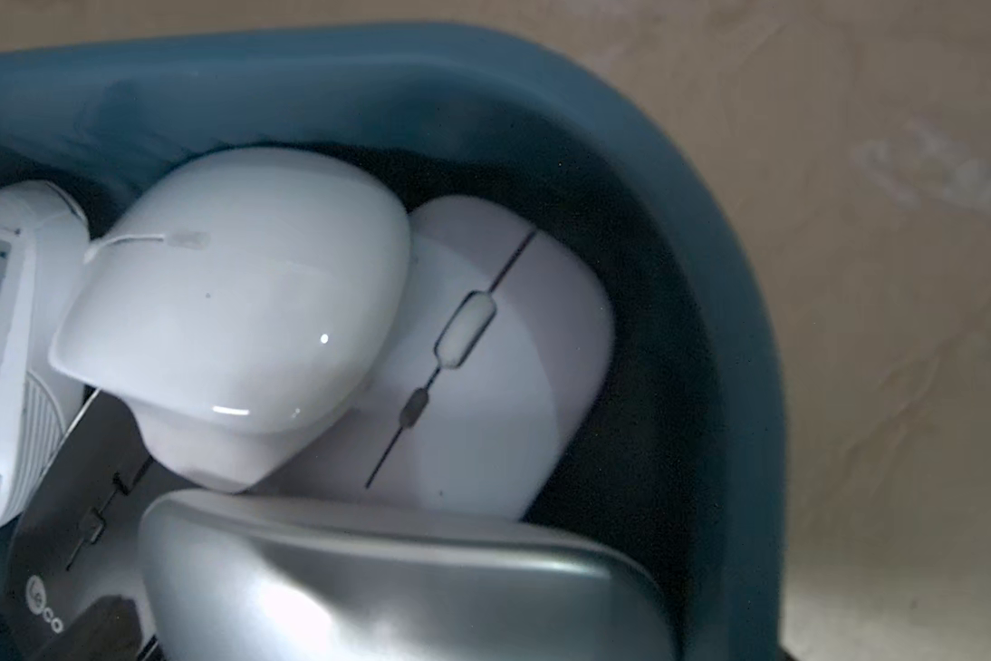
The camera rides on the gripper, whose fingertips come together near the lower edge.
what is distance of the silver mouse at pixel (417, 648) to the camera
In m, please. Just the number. 0.096
